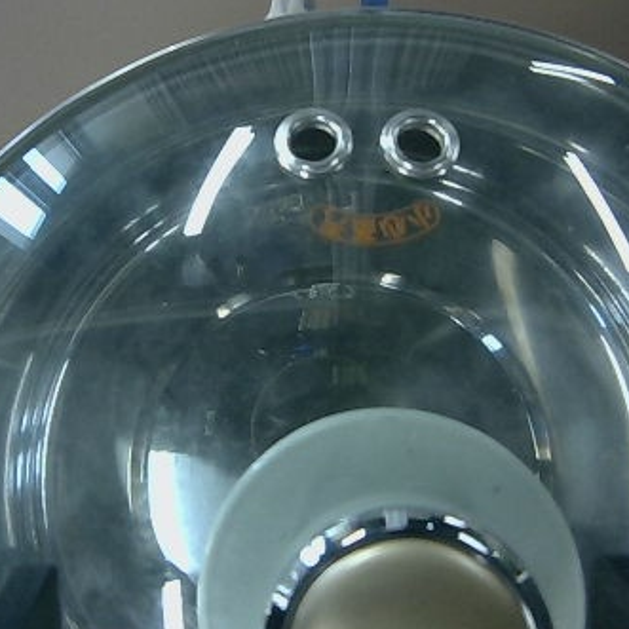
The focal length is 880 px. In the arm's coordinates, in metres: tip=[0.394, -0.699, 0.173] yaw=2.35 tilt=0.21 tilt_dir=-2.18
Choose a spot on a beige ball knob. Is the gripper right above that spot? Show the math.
Beige ball knob: at (411, 626)
Spot straight below the gripper: (319, 578)
Error right in the image: about 0.013 m
Error up in the image: about 0.000 m
Image right, in the arm's axes = (cos(yaw), sin(yaw)) = (cos(2.35), sin(2.35)) = (-0.703, 0.711)
Image up, in the arm's axes = (-sin(yaw), cos(yaw)) = (-0.711, -0.703)
Move = error right * image right + error up * image up = 0.013 * (-0.703, 0.711) + 0.000 * (-0.711, -0.703) = (-0.009, 0.009) m
New position = tip + move = (0.394, -0.699) + (-0.009, 0.009) = (0.385, -0.690) m
Distance to move = sqrt((-0.009)^2 + 0.009^2) = 0.013 m
Lined up (within 0.02 m)? 0.013 < 0.02, so yes
